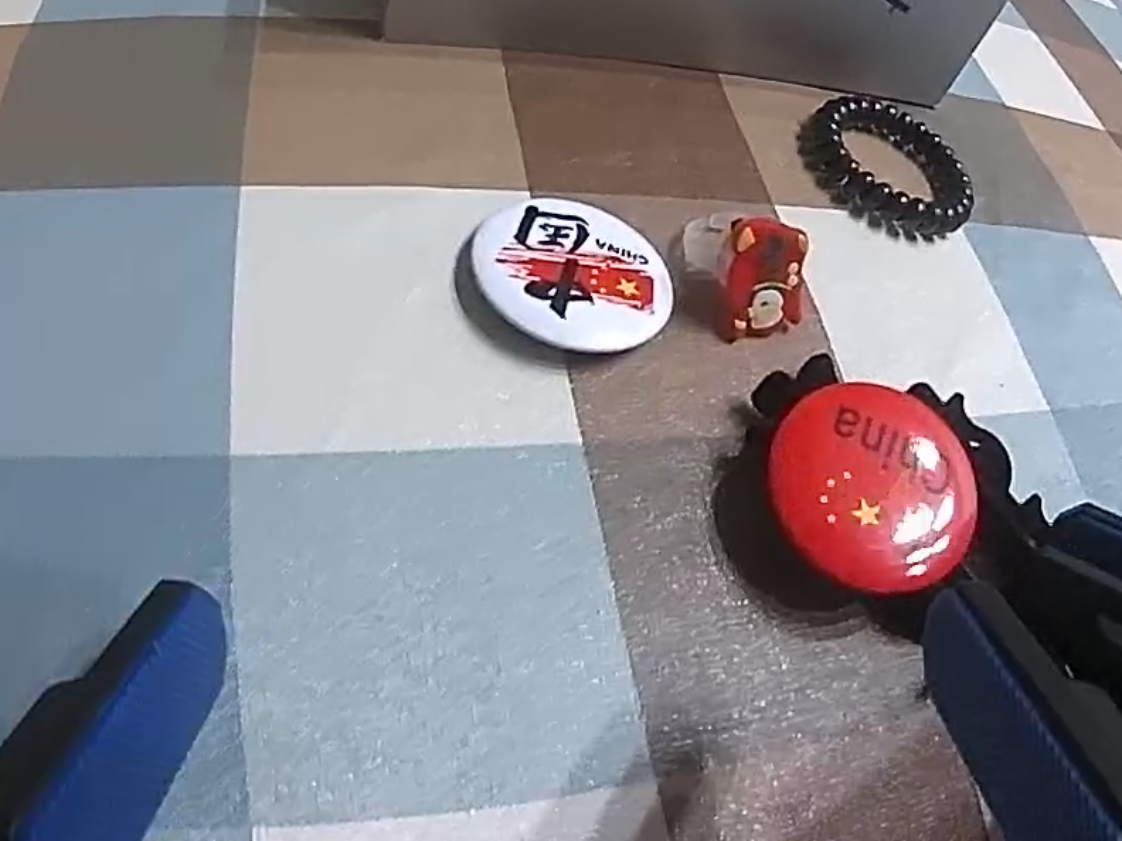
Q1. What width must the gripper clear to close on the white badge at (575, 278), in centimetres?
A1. Close to 4.2cm.

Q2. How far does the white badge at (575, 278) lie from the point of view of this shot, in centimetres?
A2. It's about 17.5cm away.

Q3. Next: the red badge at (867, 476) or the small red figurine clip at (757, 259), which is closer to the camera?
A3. Closer: the red badge

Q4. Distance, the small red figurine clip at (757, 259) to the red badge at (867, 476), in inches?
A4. Close to 2.0in.

